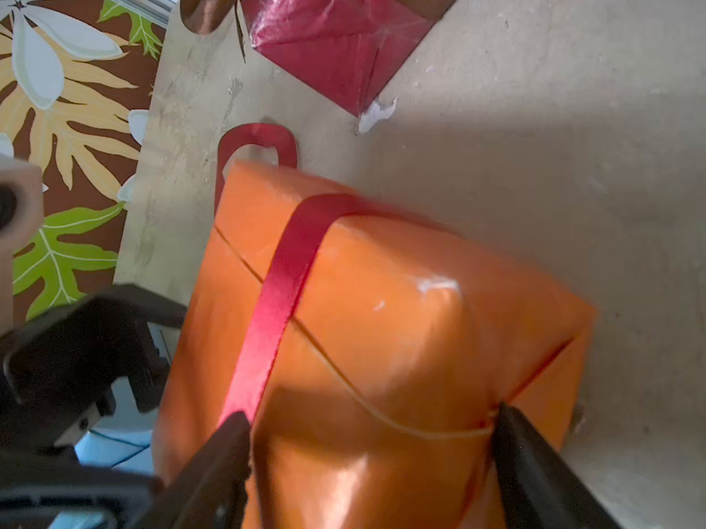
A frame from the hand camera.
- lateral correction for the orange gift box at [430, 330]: 11 millimetres right
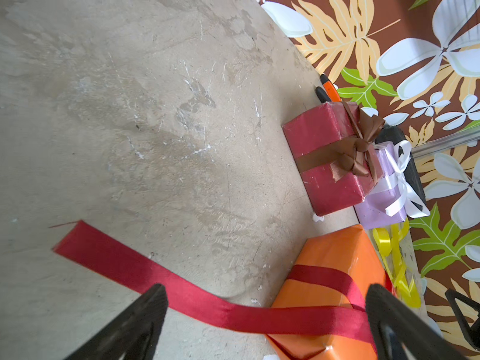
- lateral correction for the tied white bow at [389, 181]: 216 millimetres right
